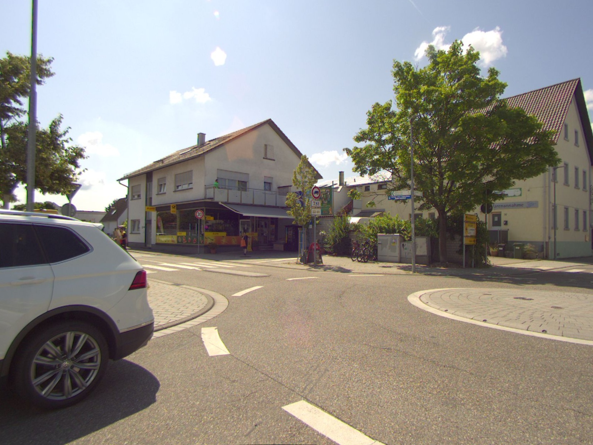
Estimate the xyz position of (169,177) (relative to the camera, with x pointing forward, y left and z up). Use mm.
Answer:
(29441, 10402, 3576)

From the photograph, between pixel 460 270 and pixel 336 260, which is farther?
pixel 336 260

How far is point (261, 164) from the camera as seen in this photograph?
1165 inches

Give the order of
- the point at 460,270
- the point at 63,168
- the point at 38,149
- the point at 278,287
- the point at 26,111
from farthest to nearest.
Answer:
the point at 460,270 > the point at 278,287 > the point at 63,168 > the point at 38,149 > the point at 26,111

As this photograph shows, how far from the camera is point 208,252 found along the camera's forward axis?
958 inches

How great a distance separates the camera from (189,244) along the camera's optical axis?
27.1 metres

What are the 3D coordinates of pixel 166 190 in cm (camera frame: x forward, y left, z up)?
(2981, 1079, 257)

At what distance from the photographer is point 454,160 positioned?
17265 mm

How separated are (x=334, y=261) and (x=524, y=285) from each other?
9268 mm

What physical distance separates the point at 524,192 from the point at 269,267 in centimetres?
2252

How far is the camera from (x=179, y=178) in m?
28.3

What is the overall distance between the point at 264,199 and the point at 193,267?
1418 cm

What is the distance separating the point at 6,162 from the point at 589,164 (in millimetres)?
43396

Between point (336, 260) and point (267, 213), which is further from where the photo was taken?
point (267, 213)

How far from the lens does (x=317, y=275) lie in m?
12.6

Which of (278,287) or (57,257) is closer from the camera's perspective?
(57,257)

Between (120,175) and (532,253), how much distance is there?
119 ft

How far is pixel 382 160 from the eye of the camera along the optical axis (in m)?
19.6

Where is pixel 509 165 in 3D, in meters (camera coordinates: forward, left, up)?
(16.68, -9.45, 2.42)

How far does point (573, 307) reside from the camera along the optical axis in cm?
695

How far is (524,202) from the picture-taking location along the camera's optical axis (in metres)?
27.9

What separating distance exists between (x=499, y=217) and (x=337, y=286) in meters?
24.4

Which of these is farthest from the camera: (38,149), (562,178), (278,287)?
(562,178)
